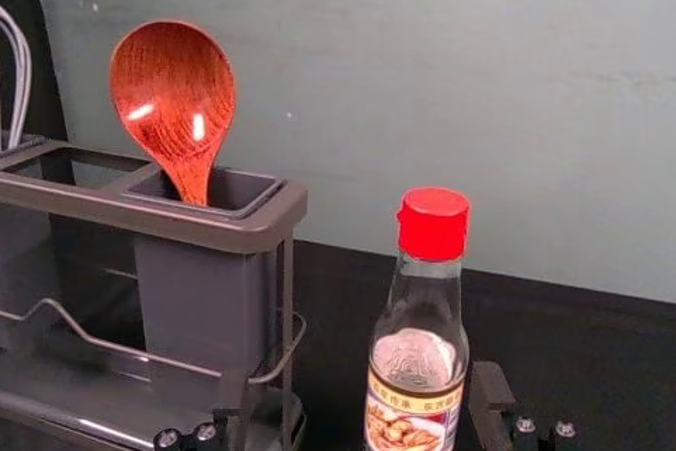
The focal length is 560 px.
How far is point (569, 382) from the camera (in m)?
0.380
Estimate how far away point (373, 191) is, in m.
0.847
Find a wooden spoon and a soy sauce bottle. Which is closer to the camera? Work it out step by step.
Wooden spoon: at (172, 100), depth ~ 27.9 cm
Soy sauce bottle: at (415, 381), depth ~ 24.4 cm
Comparison: 24.4 < 27.9
Closer: soy sauce bottle
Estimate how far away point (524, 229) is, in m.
0.800
